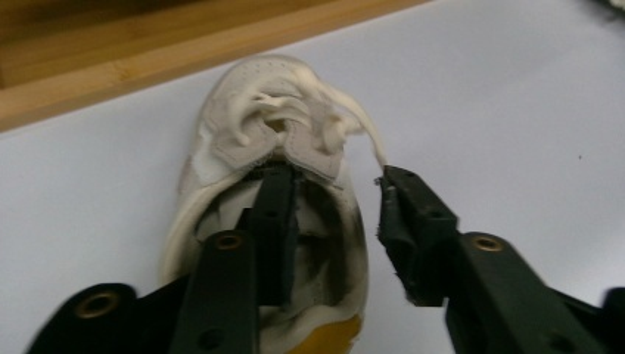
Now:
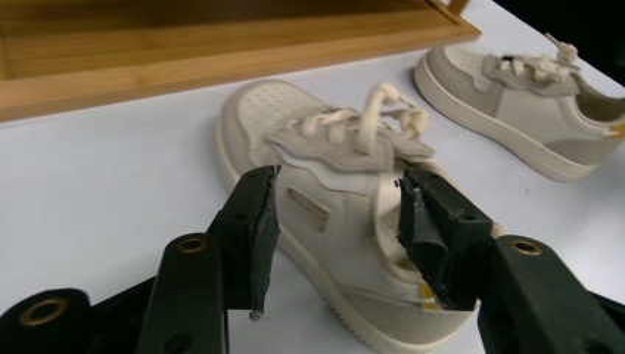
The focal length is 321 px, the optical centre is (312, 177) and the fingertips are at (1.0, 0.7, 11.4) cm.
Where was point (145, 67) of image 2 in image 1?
[130, 59]
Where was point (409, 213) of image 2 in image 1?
[384, 210]
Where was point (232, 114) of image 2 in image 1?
[207, 104]
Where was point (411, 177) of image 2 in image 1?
[389, 176]
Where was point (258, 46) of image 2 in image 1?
[253, 19]
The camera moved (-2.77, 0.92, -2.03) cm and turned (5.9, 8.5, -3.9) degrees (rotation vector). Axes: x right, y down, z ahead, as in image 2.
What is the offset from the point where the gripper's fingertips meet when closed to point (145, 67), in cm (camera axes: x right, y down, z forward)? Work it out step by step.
Match in image 1: (130, 59)
Lens distortion: small
Without the rotation = (130, 59) rotated by (-5.9, -8.5, 3.9) degrees = (77, 71)
Parallax in x = 77 - 145 = -68 px
Pixels from centre = 77 - 312 = -235 px
Depth = (focal length · move right - pixels from centre · move ahead) / parallax = (321 · (-2.77) - (-235) · (-2.03)) / (-68) = (-889.17 - 477.05) / (-68) = -1366.22 / (-68) = 20.1 cm
Right of the camera ≈ -10.6 cm
Down from the camera ≈ -7.0 cm
Offset = (right, down, depth) - fingertips = (-10.6, -7.0, 20.1) - (1.0, 0.7, 11.4) = (-11.6, -7.7, 8.7) cm
Between the fingers? no
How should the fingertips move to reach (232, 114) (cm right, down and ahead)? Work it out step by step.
Match in image 1: (207, 104)
Lens distortion: small
Without the rotation = (207, 104) rotated by (-5.9, -8.5, 3.9) degrees = (158, 126)
Parallax in x = 158 - 232 = -74 px
Pixels from centre = 158 - 312 = -154 px
Depth = (focal length · move right - pixels from centre · move ahead) / parallax = (321 · (-2.77) - (-154) · (-2.03)) / (-74) = (-889.17 - 312.62) / (-74) = -1201.79 / (-74) = 16.2 cm
Right of the camera = (x - centre x) · depth / focal length = (232 - 312) · 16.2 / 321 = -4.0 cm
Down from the camera = (y - centre y) · depth / focal length = (114 - 177) · 16.2 / 321 = -3.2 cm
Offset = (right, down, depth) - fingertips = (-4.0, -3.2, 16.2) - (1.0, 0.7, 11.4) = (-5.0, -3.9, 4.8) cm
Between the fingers? no
